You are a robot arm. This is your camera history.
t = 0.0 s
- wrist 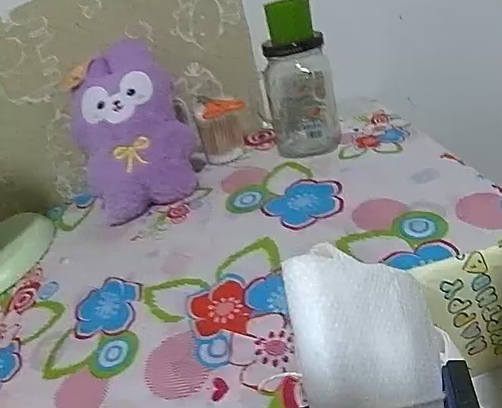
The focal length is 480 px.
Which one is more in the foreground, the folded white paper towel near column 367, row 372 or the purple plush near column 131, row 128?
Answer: the folded white paper towel
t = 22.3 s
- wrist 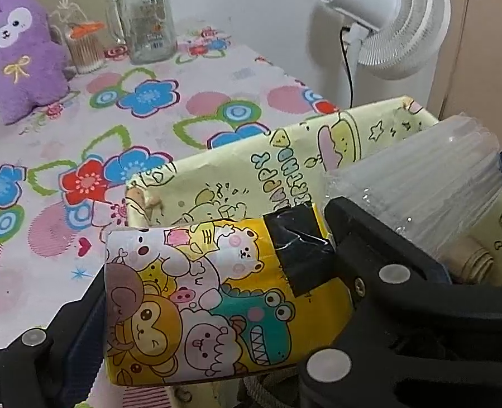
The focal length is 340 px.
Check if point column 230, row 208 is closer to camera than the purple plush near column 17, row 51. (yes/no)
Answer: yes
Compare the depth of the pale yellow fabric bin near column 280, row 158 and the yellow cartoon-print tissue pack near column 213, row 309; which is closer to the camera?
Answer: the yellow cartoon-print tissue pack
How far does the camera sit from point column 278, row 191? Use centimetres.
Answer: 21.3 centimeters
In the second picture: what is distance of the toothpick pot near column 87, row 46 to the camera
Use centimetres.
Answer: 45.7 centimeters
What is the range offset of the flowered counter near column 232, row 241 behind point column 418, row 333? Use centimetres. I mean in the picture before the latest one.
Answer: 36.4 centimeters
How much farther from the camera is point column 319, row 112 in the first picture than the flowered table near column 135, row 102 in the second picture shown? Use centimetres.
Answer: 13.4 centimeters
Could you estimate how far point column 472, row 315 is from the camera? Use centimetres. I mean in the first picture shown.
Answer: 21.1 centimeters
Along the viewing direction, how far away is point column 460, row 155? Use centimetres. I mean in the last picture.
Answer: 11.8 centimeters
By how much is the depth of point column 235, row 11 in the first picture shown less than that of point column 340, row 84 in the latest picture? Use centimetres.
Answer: 32.8 centimeters
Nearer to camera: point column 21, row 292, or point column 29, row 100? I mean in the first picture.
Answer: point column 21, row 292
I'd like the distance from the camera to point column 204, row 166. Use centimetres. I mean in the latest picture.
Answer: 18.1 centimeters
